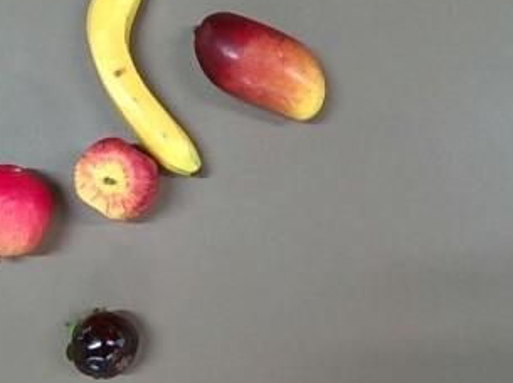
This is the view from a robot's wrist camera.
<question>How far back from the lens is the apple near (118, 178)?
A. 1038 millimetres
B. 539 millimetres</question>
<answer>B.</answer>
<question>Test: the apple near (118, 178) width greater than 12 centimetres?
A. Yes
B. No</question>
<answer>B.</answer>
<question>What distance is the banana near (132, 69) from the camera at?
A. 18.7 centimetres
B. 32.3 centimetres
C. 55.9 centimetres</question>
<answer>C.</answer>
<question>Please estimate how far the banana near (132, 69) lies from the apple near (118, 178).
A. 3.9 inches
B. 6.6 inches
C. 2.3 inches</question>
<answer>A.</answer>
